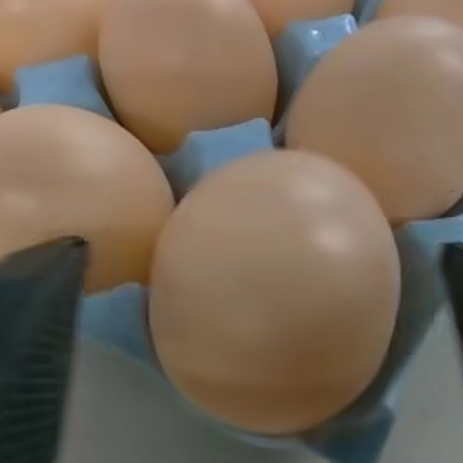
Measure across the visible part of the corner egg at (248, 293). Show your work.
Actual span ≈ 3.8 cm
Edge pixels: (149, 293), (399, 293)
Span in the image = 399 - 149 = 250 px
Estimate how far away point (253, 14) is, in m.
0.158
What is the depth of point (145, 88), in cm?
15.0
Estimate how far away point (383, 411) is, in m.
0.104
